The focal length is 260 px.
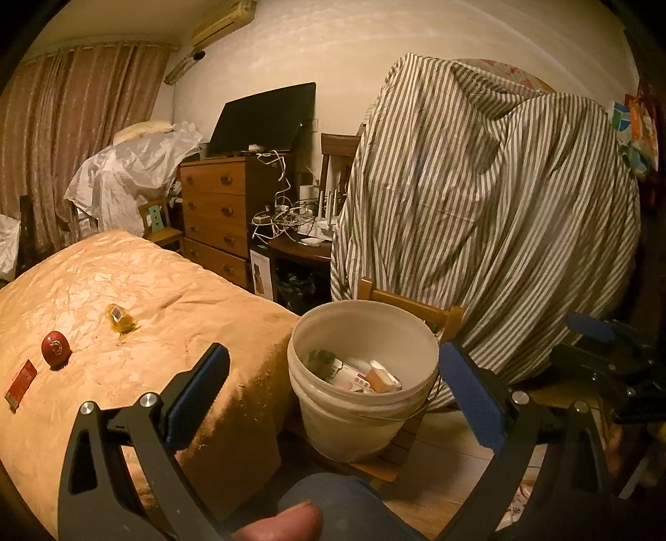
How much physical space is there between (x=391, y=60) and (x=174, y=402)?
5.166 ft

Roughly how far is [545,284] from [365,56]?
143.9 cm

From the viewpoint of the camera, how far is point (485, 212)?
0.691m

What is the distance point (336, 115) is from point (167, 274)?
1.223 meters

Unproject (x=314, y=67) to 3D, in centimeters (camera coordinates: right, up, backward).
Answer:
(-13.2, 129.1, -119.4)

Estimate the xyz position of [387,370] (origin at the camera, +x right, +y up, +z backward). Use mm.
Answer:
(113, -211, -530)

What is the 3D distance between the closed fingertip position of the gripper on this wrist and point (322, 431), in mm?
320

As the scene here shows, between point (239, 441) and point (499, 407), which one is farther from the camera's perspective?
point (239, 441)

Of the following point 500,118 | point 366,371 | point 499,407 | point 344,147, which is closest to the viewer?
point 499,407

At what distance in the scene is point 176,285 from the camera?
548 millimetres

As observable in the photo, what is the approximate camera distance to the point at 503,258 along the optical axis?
68.2 cm

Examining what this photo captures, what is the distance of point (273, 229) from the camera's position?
1.207 m

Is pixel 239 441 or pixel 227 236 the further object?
pixel 227 236

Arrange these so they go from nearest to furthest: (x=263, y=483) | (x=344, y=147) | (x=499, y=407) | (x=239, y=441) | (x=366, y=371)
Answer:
(x=499, y=407) → (x=239, y=441) → (x=263, y=483) → (x=366, y=371) → (x=344, y=147)

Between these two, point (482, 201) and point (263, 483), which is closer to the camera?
point (263, 483)

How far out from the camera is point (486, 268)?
0.722 m

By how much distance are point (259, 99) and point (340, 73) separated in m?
0.615

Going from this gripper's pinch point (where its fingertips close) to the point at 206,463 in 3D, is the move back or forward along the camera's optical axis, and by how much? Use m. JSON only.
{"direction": "forward", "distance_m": 0.119}

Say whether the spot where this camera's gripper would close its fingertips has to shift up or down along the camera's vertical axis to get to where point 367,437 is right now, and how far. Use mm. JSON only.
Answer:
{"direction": "down", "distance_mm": 224}

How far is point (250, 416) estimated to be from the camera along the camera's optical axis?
335mm

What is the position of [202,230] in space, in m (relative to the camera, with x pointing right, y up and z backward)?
(-0.924, 0.306, -1.569)

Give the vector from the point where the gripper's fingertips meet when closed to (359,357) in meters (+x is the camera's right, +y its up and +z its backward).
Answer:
(0.053, -0.148, -0.412)

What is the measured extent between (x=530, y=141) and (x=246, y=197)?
1.307 m

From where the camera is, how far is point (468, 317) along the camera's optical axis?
0.775 meters

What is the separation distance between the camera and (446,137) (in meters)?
0.703

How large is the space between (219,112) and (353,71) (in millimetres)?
1188

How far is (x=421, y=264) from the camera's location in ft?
2.700
